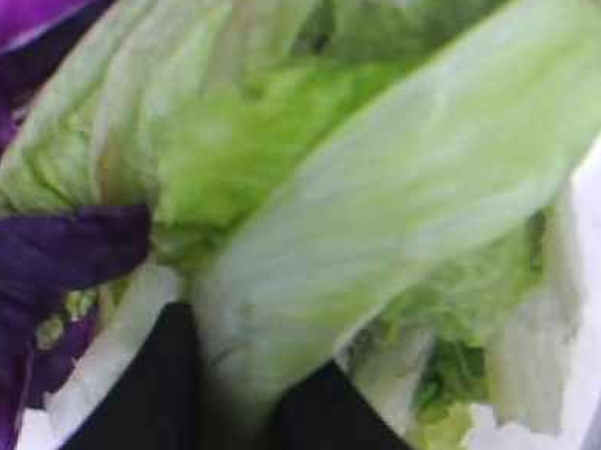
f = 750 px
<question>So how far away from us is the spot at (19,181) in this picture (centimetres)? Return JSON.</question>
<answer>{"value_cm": 12.4}</answer>
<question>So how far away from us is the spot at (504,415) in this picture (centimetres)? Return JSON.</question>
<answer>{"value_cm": 11.9}</answer>
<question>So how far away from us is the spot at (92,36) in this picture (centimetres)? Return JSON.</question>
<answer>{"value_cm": 11.6}</answer>
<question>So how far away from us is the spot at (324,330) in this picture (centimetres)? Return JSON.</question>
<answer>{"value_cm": 9.4}</answer>
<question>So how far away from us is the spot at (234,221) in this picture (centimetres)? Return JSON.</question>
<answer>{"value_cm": 9.8}</answer>
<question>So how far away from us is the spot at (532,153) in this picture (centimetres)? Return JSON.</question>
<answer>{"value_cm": 9.2}</answer>
